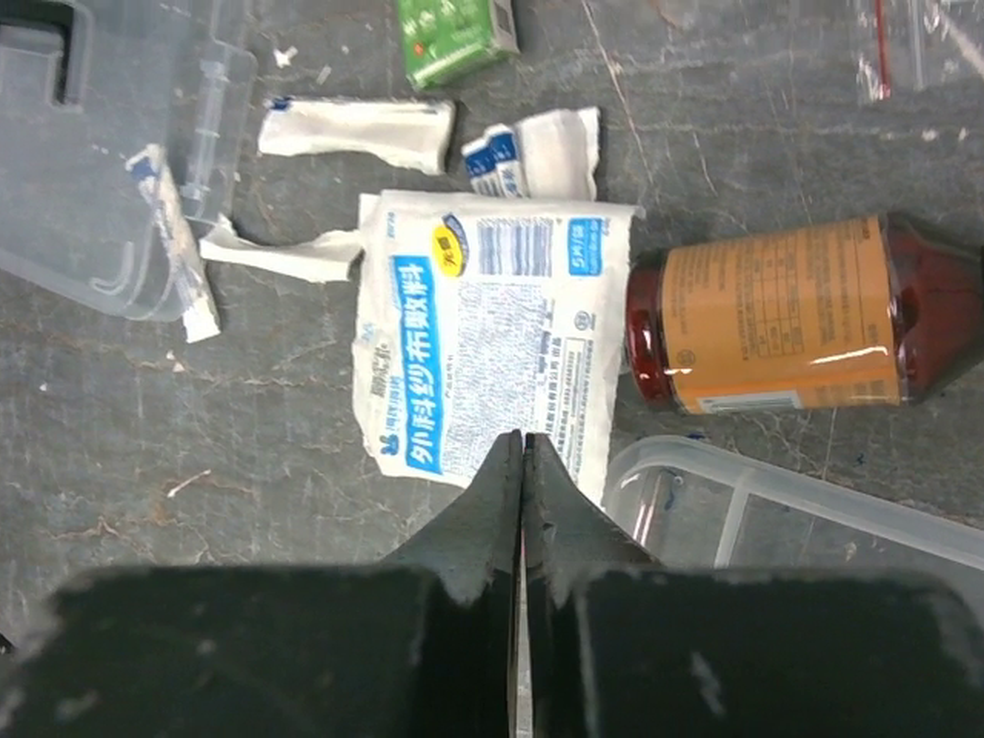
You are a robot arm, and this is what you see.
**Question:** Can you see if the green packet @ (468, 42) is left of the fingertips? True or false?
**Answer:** True.

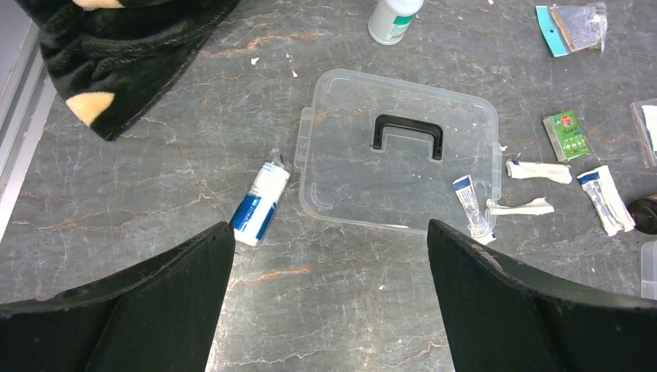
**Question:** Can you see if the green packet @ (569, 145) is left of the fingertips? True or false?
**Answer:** False.

